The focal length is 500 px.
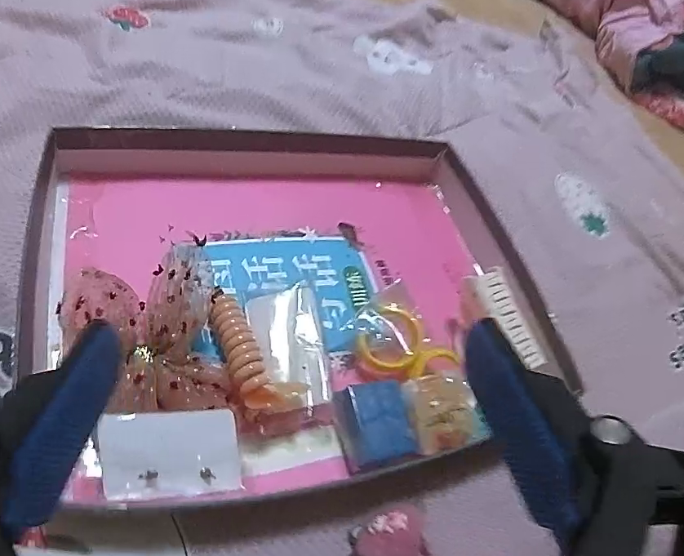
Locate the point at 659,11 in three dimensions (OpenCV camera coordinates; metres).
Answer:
(0.629, -0.469, 0.723)

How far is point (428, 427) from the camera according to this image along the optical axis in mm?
249

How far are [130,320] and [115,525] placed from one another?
99 mm

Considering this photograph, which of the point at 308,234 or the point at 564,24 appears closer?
the point at 308,234

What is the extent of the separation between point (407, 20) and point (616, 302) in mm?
396

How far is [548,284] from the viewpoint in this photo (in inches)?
14.73

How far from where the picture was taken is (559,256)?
0.395 m

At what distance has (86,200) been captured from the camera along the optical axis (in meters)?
0.287

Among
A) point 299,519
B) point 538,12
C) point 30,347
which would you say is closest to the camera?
point 30,347

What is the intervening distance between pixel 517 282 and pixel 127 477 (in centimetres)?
26.9

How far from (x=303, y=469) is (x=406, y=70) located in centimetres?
41.4

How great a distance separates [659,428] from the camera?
1.042 feet

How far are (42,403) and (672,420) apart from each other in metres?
0.413

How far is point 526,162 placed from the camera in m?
0.459

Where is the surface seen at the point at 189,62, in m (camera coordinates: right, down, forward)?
(-0.129, -0.182, 0.385)

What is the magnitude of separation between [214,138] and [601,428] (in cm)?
29.7

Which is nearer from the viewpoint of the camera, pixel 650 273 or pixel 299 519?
pixel 299 519

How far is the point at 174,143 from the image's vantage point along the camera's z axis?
30.8cm

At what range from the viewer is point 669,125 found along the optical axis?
75.8 cm

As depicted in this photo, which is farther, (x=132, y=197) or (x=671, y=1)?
(x=671, y=1)

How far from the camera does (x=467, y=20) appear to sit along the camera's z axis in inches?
25.30

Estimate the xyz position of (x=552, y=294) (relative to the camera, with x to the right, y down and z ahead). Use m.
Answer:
(0.164, 0.017, 0.369)

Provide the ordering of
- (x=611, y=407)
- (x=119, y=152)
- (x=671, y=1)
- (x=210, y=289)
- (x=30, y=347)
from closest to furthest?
(x=30, y=347)
(x=210, y=289)
(x=119, y=152)
(x=611, y=407)
(x=671, y=1)
